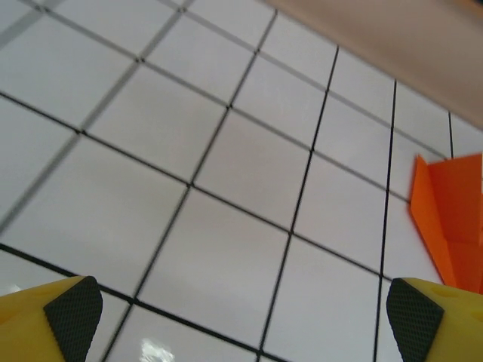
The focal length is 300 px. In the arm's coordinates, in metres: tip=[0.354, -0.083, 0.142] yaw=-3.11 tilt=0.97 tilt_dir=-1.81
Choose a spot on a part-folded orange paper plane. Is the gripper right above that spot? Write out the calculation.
Part-folded orange paper plane: at (447, 196)
Spot straight below the gripper: (171, 313)
Offset right in the image ~ 0.302 m
Offset up in the image ~ 0.129 m
Image right, in the arm's axes = (cos(yaw), sin(yaw)) = (cos(-3.11), sin(-3.11)) = (-1.000, -0.032)
Image up, in the arm's axes = (-sin(yaw), cos(yaw)) = (0.032, -1.000)
Move = offset right * image right + offset up * image up = 0.302 * (-1.000, -0.032) + 0.129 * (0.032, -1.000) = (-0.298, -0.139) m
New position = tip + move = (0.354, -0.083) + (-0.298, -0.139) = (0.056, -0.222) m
Length of the move = sqrt((-0.298)**2 + (-0.139)**2) = 0.329 m
Lined up (within 0.02 m)? 0.329 >= 0.02, so no
